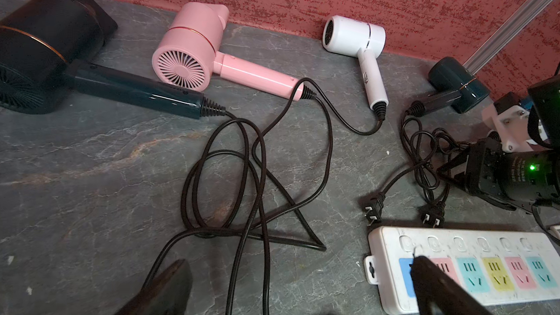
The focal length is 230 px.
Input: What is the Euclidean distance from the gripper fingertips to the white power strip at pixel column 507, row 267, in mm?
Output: 340 millimeters
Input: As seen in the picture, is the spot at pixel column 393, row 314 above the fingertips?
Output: no
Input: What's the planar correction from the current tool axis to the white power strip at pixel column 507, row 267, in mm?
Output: right 263 millimeters / down 176 millimeters
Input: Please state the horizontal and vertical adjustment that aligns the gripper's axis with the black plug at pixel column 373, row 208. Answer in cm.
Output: right 9.1 centimeters / down 10.9 centimeters
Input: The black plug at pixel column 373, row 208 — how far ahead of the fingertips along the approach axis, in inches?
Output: 6.0 inches
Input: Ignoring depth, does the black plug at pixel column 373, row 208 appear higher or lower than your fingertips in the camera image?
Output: higher
